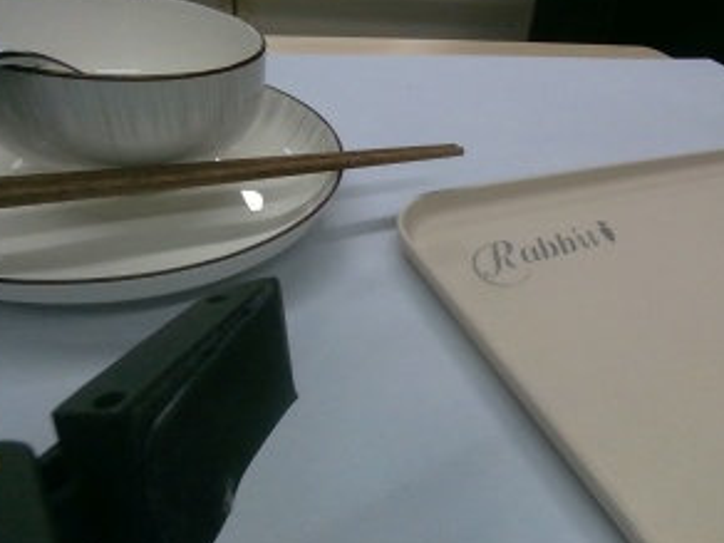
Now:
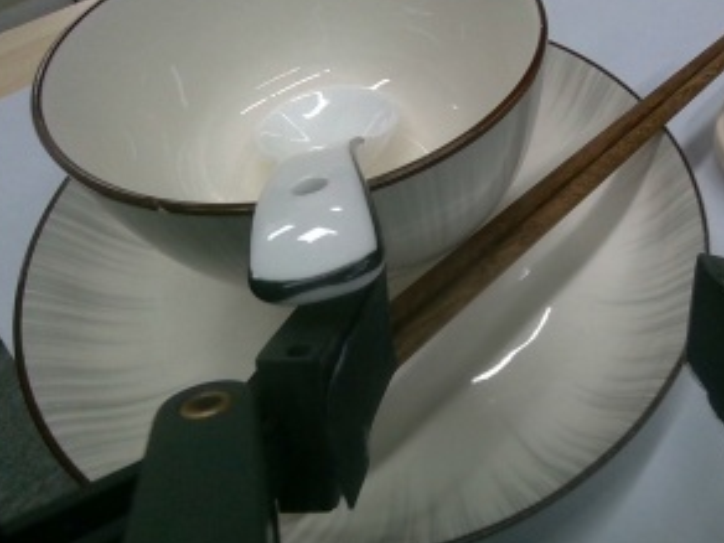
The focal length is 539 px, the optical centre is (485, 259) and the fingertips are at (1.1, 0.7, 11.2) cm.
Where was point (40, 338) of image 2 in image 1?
out of view
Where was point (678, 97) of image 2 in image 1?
[361, 159]
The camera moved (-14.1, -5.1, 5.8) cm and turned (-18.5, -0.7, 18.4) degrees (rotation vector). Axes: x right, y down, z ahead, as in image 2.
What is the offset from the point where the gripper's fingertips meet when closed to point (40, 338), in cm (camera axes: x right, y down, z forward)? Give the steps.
Same point in image 1: out of view, so can't triangulate
Depth ≈ 13.2 cm
Right of the camera = (x - centre x) · depth / focal length = (40 - 485) · 13.2 / 539 = -10.9 cm
Down from the camera = (y - centre y) · depth / focal length = (338 - 259) · 13.2 / 539 = 1.9 cm
From the fingertips = (right, down, depth) - fingertips = (-10.9, 1.9, 13.2) - (1.1, 0.7, 11.2) = (-12.0, 1.2, 2.0) cm
Would the fingertips close on that exact spot? no
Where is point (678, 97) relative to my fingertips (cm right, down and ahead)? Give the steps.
Same point in image 1: (361, 159)
Lens distortion: small
With the camera's turn undone = (361, 159) rotated by (18.5, 0.7, -18.4) degrees = (297, 15)
Shift in x = 297 - 678 = -381 px
Pixels from centre = 297 - 485 = -188 px
Depth = (focal length · move right - pixels from centre · move ahead) / shift = (539 · (-14.1) - (-188) · 5.8) / (-381) = (-7599.9 - (-1090.4)) / (-381) = -6509.5 / (-381) = 17.1 cm
Right of the camera = (x - centre x) · depth / focal length = (678 - 485) · 17.1 / 539 = 6.1 cm
Down from the camera = (y - centre y) · depth / focal length = (97 - 259) · 17.1 / 539 = -5.1 cm
From the fingertips = (right, down, depth) - fingertips = (6.1, -5.1, 17.1) - (1.1, 0.7, 11.2) = (5.0, -5.8, 5.9) cm
Would the fingertips close on that exact spot? no
